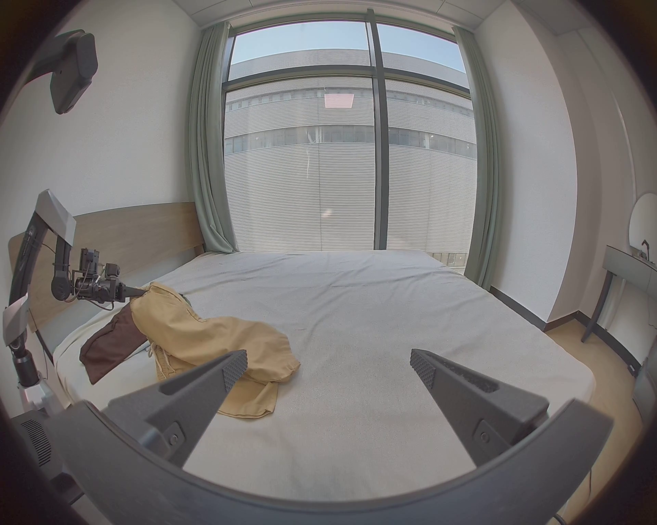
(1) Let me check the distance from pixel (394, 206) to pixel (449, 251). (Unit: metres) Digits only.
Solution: 0.70
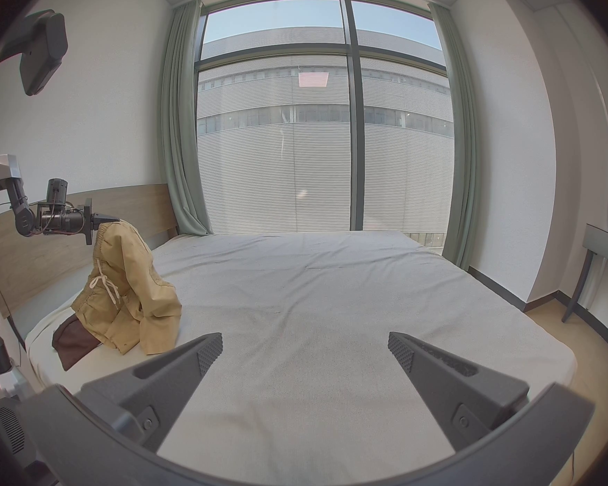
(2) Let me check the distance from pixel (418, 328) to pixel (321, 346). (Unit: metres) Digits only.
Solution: 0.27
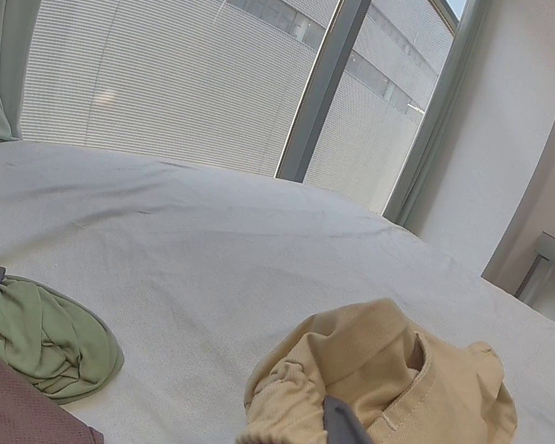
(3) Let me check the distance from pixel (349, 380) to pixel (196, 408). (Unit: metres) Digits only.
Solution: 0.19
